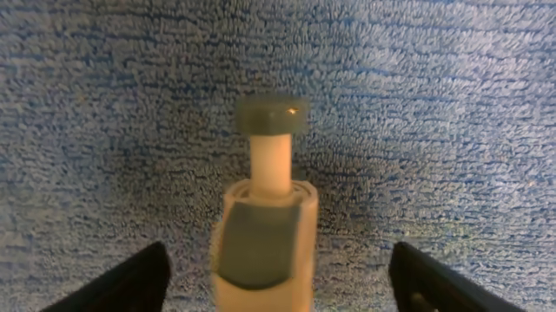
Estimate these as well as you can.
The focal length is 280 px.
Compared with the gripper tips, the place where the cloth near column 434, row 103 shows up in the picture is higher.
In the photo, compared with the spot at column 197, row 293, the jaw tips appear higher.
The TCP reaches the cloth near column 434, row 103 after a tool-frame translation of 52 mm right, 49 mm up and 25 mm forward.
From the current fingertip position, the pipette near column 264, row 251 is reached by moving 2 mm left, 14 mm up and 10 mm back.
